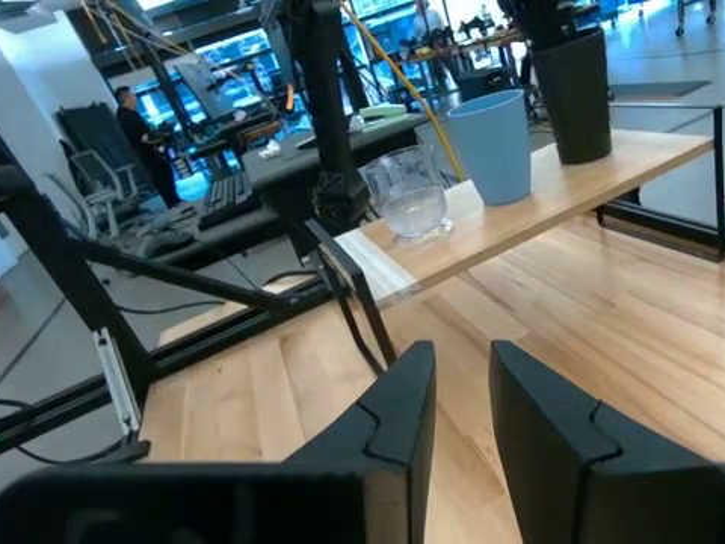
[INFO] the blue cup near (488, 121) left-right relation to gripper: Right
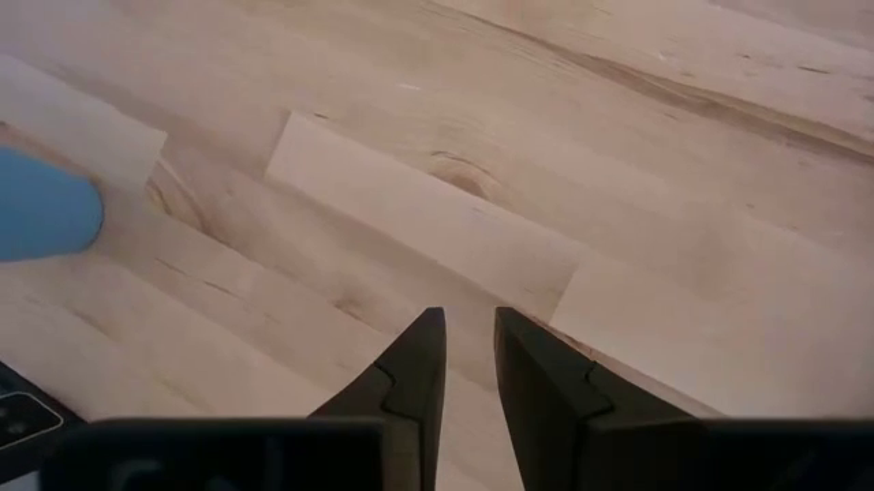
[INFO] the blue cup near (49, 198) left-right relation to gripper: Left
